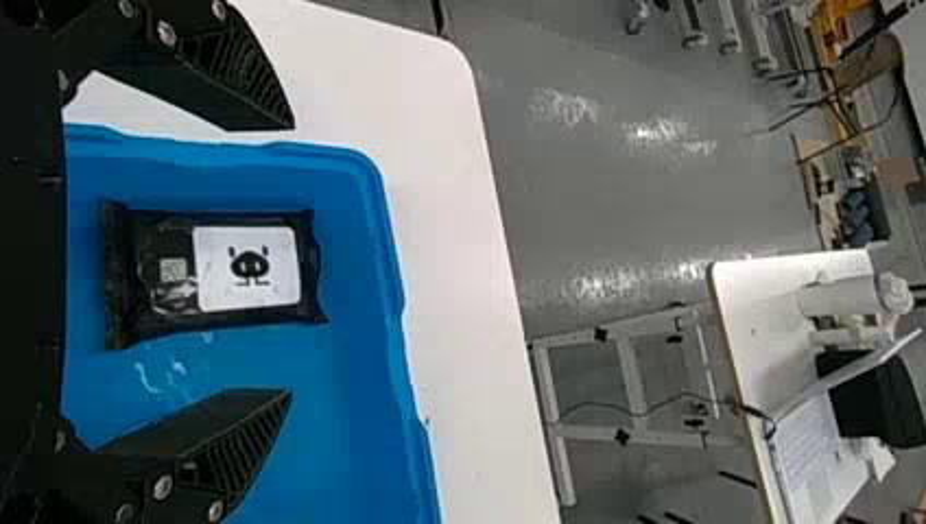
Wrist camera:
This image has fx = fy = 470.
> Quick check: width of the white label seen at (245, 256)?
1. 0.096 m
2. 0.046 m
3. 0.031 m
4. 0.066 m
4
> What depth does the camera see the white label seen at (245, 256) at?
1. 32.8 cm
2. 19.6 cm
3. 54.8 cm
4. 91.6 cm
1
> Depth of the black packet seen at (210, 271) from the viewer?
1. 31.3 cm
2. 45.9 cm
1
